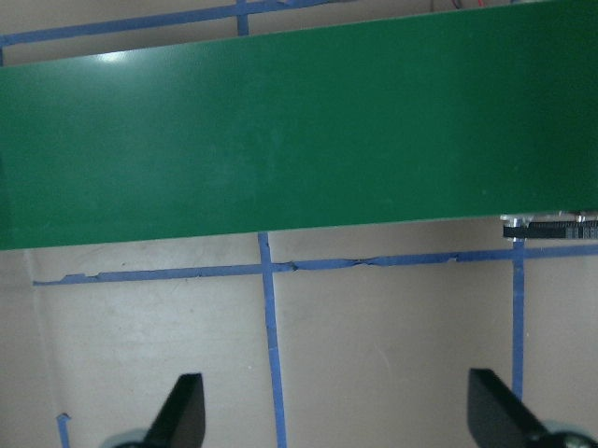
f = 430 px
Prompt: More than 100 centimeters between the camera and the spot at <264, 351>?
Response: No

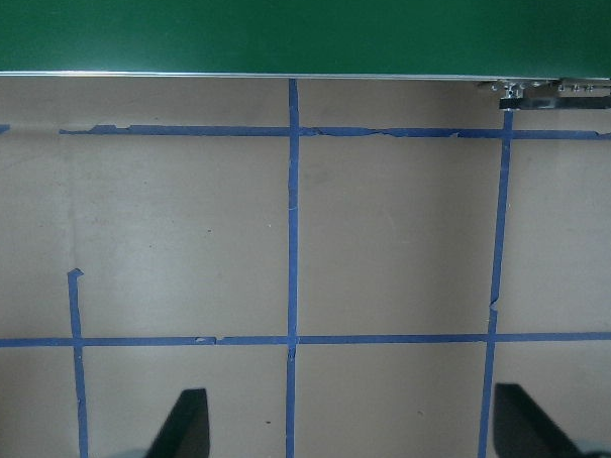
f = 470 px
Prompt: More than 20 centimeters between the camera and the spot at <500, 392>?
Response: No

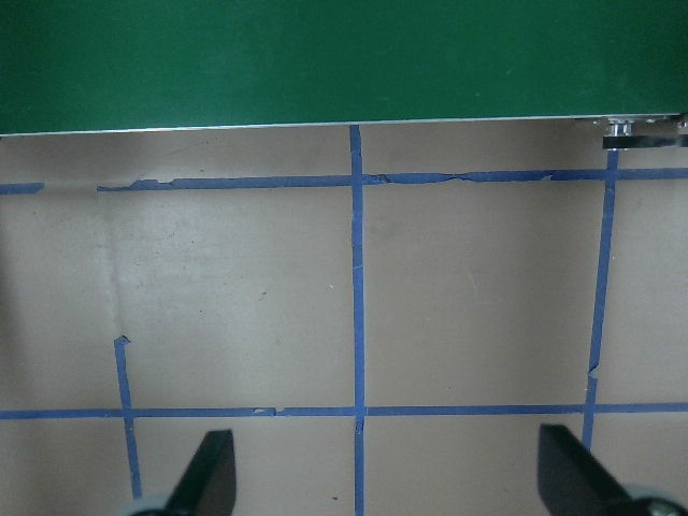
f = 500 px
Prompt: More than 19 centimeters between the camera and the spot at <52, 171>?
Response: Yes

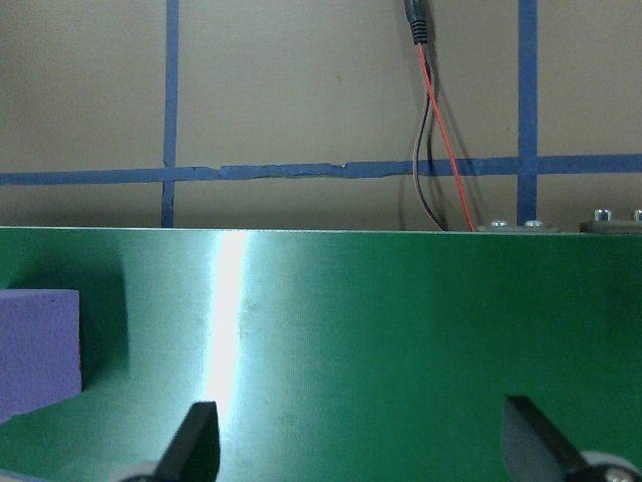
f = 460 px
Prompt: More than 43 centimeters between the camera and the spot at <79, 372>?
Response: No

